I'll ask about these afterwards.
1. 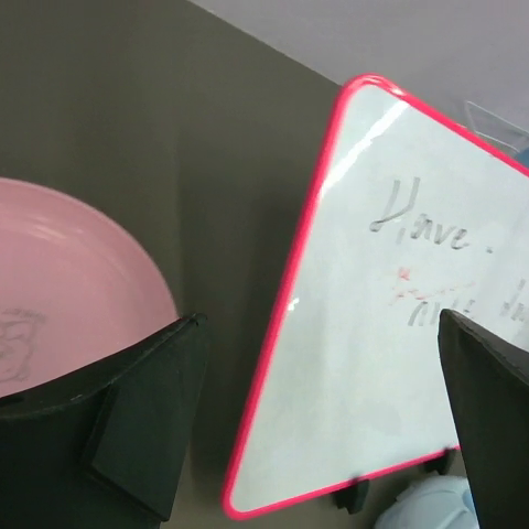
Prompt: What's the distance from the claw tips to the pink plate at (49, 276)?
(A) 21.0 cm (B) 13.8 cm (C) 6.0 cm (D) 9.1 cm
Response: (A)

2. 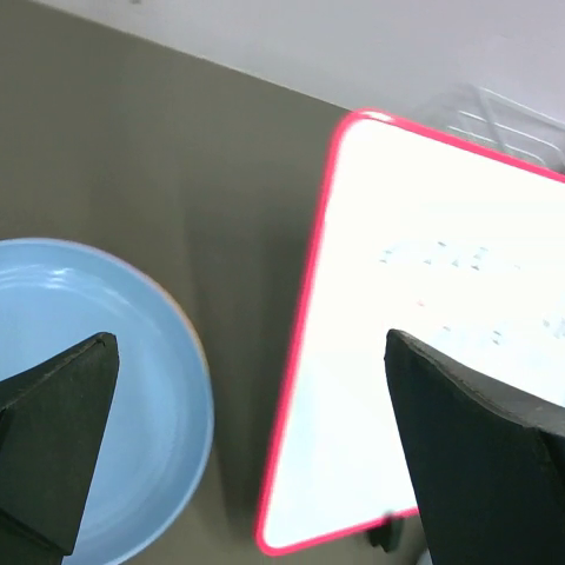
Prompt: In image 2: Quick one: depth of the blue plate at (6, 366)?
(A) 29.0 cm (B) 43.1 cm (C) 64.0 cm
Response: (A)

